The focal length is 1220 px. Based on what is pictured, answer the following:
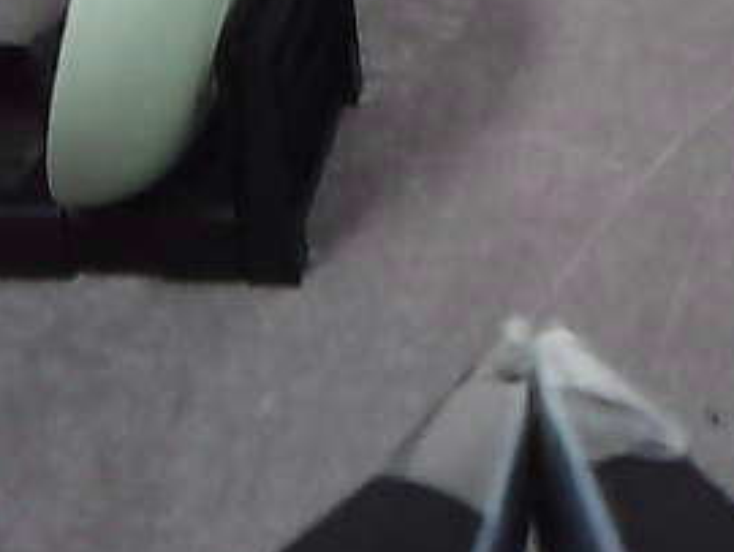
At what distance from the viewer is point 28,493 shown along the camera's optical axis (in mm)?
323

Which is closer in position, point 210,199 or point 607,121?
point 210,199

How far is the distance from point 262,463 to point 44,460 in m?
0.055

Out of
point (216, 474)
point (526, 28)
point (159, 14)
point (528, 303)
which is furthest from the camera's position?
point (526, 28)

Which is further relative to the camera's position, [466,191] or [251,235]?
[466,191]

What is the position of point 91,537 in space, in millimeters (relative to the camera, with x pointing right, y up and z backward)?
(-64, -60, -311)

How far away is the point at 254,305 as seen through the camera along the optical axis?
371 millimetres

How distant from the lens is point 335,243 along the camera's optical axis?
0.391m

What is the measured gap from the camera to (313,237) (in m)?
0.395

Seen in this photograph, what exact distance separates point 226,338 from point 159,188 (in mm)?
50

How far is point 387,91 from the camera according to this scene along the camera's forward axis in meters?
0.460

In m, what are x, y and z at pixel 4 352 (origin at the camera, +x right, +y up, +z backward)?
(-0.100, -0.020, -0.365)

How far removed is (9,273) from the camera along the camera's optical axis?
39.0 centimetres

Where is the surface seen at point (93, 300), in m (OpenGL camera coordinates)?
(-0.079, -0.006, -0.379)

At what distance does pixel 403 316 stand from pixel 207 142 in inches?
2.99

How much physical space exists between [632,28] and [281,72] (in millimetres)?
196

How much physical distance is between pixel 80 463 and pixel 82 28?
4.37 inches

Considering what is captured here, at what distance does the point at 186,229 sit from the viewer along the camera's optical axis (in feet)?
1.221

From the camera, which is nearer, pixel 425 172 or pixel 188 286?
pixel 188 286

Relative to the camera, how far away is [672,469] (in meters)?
0.100

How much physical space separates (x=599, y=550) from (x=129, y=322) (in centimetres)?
29.3

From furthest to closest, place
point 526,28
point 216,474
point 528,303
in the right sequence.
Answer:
point 526,28, point 528,303, point 216,474

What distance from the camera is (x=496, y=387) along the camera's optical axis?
115 millimetres
